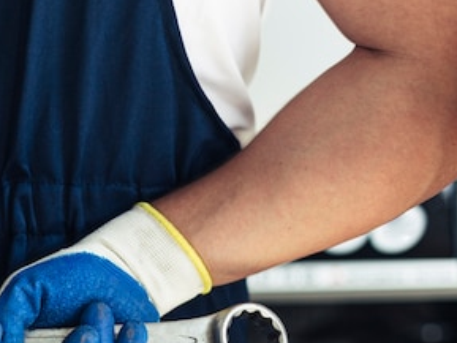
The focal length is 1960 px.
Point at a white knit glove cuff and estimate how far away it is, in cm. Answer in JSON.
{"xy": [152, 256], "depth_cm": 137.9}
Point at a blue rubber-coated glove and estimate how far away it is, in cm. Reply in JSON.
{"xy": [94, 305], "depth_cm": 133.8}
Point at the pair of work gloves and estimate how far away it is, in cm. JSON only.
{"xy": [26, 302], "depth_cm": 132.7}
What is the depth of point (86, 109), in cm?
135.9
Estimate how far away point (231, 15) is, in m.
1.36
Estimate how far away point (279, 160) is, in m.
1.40
